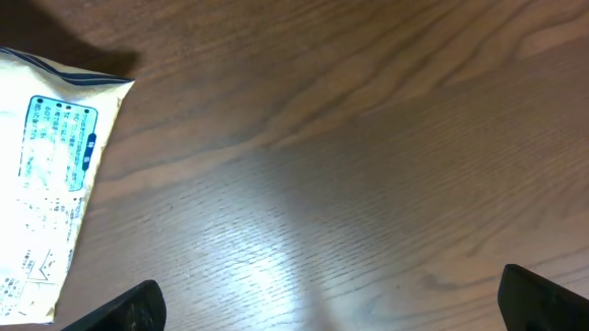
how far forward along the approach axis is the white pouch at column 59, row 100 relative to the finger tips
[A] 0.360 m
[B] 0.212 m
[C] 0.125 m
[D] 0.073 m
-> [C]
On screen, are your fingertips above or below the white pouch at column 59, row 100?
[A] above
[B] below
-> [B]
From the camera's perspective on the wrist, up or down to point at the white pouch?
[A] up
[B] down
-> [A]
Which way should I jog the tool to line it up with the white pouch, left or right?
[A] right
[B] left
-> [B]
